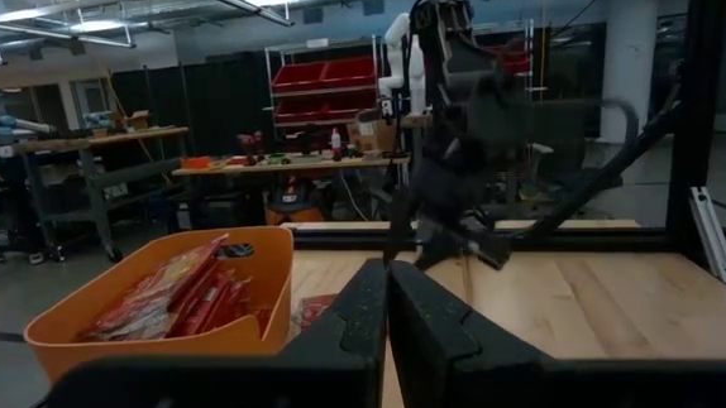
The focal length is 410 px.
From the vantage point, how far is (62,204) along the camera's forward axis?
3.155m

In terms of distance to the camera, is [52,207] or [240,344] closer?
[240,344]

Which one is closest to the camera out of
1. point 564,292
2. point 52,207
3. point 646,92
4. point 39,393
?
point 564,292

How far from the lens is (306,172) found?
2.934 m

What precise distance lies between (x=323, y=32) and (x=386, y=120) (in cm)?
237.9

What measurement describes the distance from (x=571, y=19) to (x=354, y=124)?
2922mm

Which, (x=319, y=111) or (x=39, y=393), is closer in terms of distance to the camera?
(x=39, y=393)

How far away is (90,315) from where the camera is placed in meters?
0.381

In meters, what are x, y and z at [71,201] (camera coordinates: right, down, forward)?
(-2.321, -0.020, 3.181)

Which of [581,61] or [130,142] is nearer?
[130,142]

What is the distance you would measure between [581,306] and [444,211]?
23.4 centimetres

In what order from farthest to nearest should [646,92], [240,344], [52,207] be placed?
1. [646,92]
2. [52,207]
3. [240,344]

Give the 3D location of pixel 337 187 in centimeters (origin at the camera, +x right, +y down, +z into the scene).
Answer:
(-19.8, -12.4, 310.6)

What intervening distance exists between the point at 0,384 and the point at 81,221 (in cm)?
165.9

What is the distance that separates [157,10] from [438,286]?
18.546 ft

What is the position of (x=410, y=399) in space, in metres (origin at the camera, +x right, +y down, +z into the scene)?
(0.010, 0.040, 0.084)

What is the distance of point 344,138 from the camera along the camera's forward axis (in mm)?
3192

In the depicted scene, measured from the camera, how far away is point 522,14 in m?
4.394

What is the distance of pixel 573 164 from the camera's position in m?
3.259

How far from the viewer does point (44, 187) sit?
119.61 inches

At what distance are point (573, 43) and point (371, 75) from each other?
7.796 feet

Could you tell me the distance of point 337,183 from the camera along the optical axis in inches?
122.20

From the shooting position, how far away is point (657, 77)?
420.7cm
